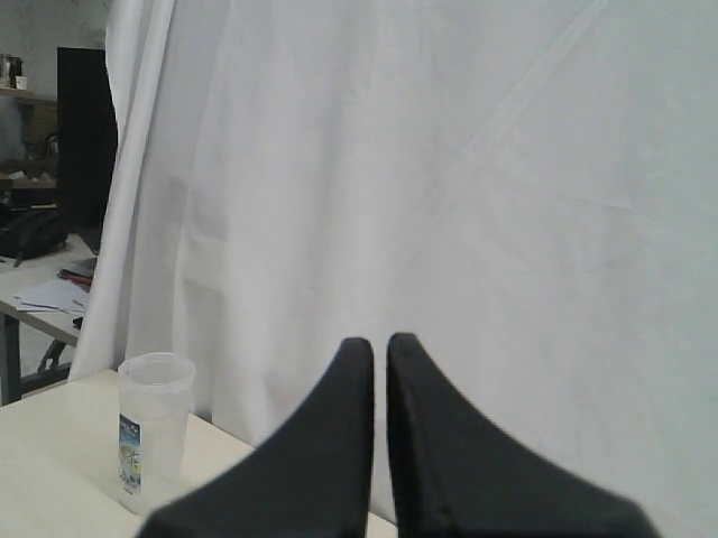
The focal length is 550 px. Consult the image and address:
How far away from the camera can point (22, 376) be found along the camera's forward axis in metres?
1.43

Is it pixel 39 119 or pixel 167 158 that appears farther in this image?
pixel 39 119

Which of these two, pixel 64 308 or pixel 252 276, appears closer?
pixel 252 276

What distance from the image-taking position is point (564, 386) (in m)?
0.63

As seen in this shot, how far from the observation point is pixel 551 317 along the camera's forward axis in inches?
25.12

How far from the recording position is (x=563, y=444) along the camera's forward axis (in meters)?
0.64

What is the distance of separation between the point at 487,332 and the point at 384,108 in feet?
1.03

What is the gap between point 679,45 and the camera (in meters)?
0.56

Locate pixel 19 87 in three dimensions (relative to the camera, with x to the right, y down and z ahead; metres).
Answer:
(-3.070, -1.450, 5.068)

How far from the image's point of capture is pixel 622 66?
58.7cm

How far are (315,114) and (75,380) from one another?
607 millimetres

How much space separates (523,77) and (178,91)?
1.711ft

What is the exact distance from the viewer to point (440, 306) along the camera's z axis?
70.0 centimetres

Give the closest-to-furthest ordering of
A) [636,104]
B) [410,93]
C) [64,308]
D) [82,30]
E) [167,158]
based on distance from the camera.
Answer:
[636,104]
[410,93]
[167,158]
[64,308]
[82,30]

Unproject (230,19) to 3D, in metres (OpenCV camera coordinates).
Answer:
(-0.185, -0.331, 0.808)

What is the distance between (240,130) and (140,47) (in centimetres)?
22.4

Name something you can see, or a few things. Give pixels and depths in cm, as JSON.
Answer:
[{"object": "white curtain", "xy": [482, 168], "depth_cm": 66.5}]

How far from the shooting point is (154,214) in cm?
91.2
